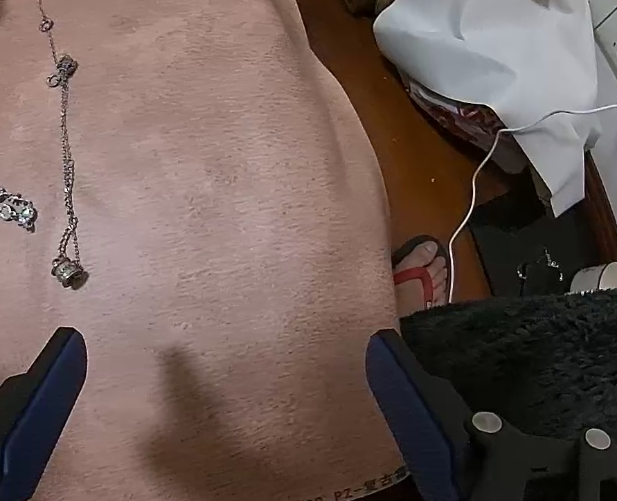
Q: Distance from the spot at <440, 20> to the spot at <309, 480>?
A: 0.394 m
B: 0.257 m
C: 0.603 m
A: C
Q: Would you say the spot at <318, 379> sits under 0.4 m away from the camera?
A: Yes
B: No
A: A
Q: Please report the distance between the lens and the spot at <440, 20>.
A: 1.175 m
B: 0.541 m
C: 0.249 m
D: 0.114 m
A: B
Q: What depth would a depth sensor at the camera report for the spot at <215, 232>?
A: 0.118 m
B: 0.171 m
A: B
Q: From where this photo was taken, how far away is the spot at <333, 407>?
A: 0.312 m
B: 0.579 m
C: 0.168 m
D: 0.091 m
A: C
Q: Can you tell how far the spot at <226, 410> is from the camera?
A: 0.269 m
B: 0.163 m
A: B
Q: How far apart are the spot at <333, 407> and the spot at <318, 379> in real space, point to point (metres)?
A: 0.014 m.
